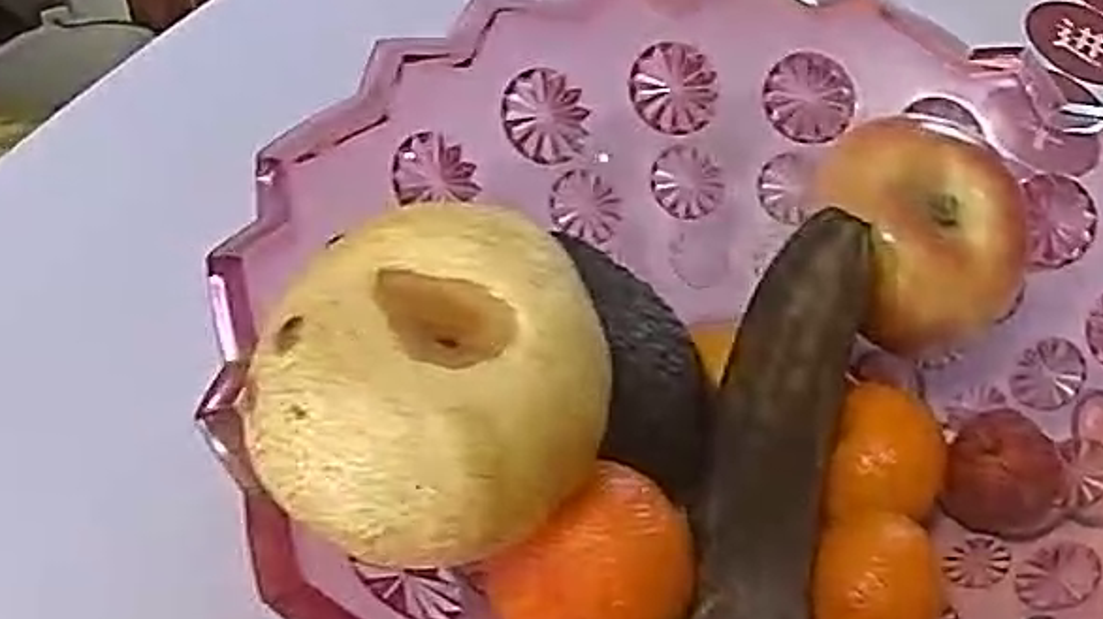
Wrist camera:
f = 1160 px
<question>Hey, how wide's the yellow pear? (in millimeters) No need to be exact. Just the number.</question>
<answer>69</answer>
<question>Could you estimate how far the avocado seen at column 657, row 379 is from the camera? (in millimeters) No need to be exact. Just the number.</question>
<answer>263</answer>
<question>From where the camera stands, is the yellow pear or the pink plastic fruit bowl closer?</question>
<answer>yellow pear</answer>
